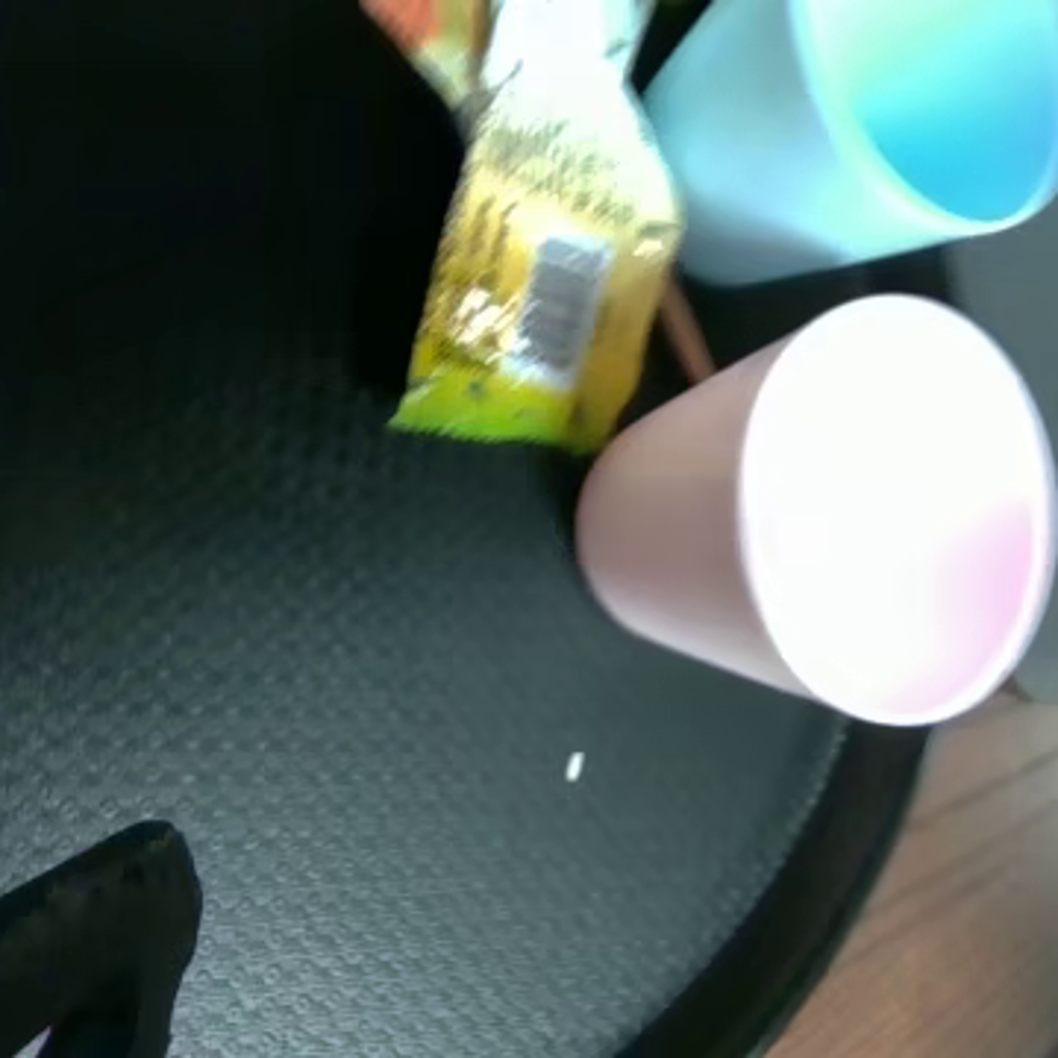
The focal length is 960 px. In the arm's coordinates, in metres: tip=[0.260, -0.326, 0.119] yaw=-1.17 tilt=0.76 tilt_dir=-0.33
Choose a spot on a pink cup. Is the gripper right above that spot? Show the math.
Pink cup: at (821, 509)
Spot straight below the gripper: (324, 726)
Gap right in the image ≈ 0.060 m
Gap up in the image ≈ 0.043 m
Image right, in the arm's axes = (cos(yaw), sin(yaw)) = (cos(-1.17), sin(-1.17)) = (0.390, -0.921)
Image up, in the arm's axes = (-sin(yaw), cos(yaw)) = (0.921, 0.390)
Move = gap right × image right + gap up × image up = 0.060 × (0.390, -0.921) + 0.043 × (0.921, 0.390) = (0.063, -0.038) m
Target = tip + move = (0.260, -0.326) + (0.063, -0.038) = (0.323, -0.364) m
Distance to move = √(0.063² + (-0.038)²) = 0.074 m
Lined up (within 0.02 m)? 0.074 ≥ 0.02, so no
